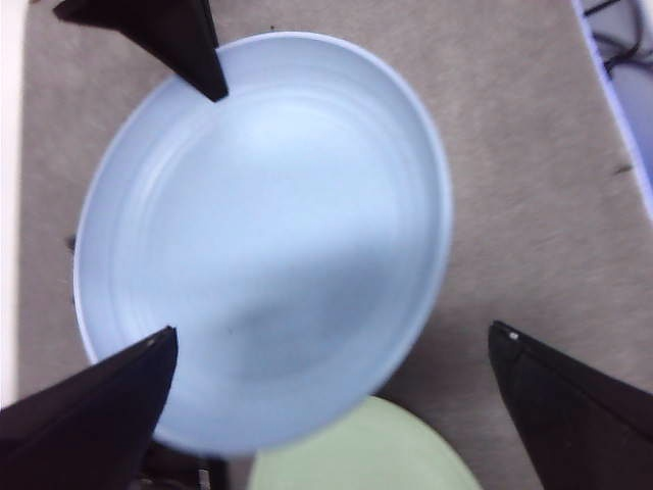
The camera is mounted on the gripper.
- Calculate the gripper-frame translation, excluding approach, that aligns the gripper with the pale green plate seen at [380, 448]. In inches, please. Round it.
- 1 inch to the right; 7 inches down.
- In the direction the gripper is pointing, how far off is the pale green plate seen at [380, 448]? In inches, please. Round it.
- 6 inches.
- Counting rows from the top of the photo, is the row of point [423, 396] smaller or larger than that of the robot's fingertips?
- The row number is larger for point [423, 396].
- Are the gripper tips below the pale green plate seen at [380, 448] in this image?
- No.
